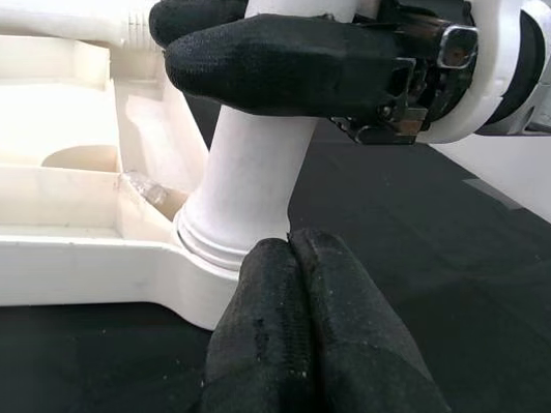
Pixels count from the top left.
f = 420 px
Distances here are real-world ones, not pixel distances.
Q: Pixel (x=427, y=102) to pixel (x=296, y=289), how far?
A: 9.4 cm
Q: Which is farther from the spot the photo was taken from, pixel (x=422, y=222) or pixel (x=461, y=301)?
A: pixel (x=422, y=222)
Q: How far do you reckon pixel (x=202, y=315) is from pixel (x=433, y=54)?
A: 14.5 cm
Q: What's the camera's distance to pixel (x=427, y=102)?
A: 13.8 cm
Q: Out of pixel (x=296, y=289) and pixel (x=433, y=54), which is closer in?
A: pixel (x=296, y=289)
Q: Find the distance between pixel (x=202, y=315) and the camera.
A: 19.8 cm
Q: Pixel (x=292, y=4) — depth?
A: 13.0 cm
